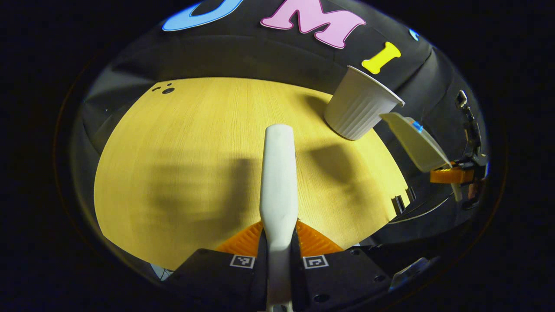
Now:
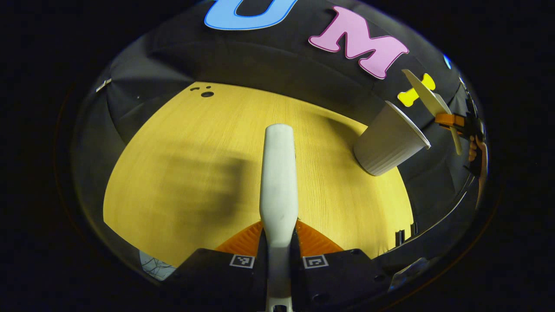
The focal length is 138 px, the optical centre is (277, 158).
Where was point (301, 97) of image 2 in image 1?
[262, 78]
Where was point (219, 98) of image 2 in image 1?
[180, 93]
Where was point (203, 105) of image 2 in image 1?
[164, 102]
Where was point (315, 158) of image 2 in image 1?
hidden
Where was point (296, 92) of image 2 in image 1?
[256, 73]
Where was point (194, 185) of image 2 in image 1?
[161, 178]
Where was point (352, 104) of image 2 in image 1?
[316, 77]
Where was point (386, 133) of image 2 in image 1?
[355, 95]
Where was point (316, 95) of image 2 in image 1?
[277, 74]
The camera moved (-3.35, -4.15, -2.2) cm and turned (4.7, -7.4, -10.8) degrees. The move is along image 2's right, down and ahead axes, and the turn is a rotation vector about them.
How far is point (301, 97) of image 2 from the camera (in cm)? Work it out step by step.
In image 1: (262, 78)
Lens distortion: too large to triangulate
Depth ≈ 56.1 cm
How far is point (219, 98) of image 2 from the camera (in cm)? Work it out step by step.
In image 1: (180, 93)
Lens distortion: too large to triangulate
Depth ≈ 44.2 cm
